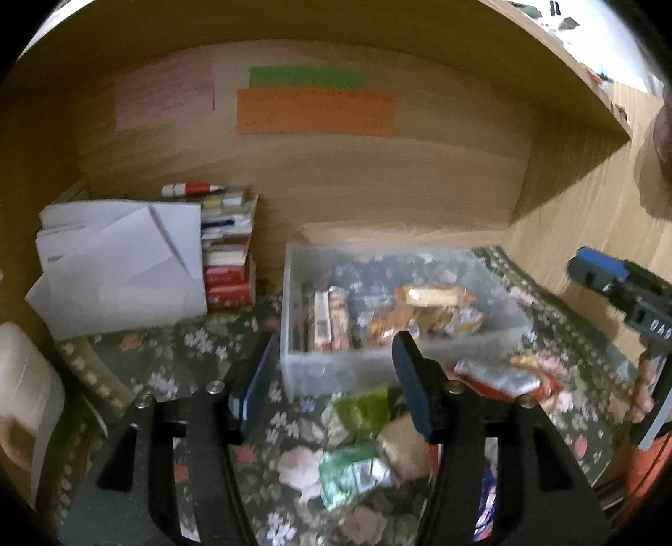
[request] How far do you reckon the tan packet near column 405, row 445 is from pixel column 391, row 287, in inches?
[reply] Roughly 9.5 inches.
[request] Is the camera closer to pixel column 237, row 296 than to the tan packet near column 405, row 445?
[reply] no
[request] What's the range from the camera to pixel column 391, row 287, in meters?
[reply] 0.370 meters.
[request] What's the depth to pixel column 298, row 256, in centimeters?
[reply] Close to 30.6 centimeters.
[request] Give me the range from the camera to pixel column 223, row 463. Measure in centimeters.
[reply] That's 4.4 centimeters.
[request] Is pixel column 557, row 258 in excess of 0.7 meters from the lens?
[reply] no
